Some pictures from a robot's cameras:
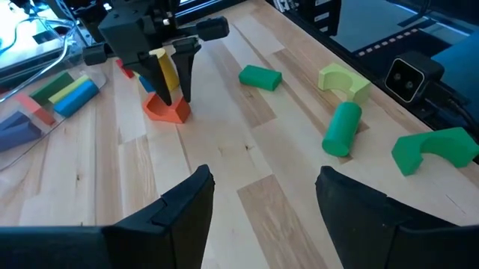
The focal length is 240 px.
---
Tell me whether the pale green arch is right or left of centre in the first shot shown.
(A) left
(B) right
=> (B)
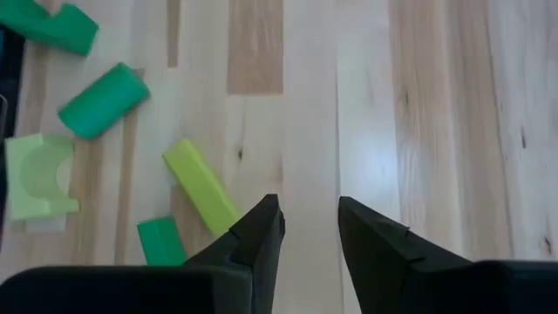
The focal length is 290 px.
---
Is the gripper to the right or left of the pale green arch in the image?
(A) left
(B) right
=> (B)
